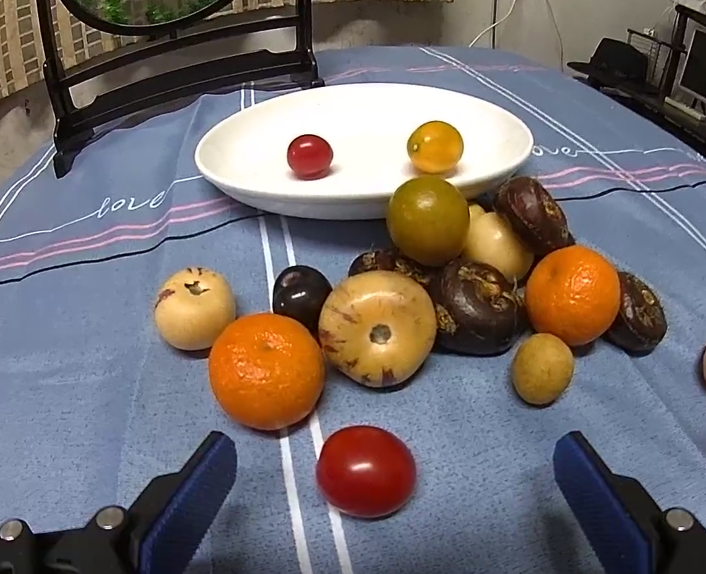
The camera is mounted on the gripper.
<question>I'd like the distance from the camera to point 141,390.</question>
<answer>16.1 centimeters</answer>
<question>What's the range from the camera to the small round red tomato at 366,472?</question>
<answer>11.3 centimeters</answer>
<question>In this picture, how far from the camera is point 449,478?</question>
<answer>12.9 centimeters</answer>
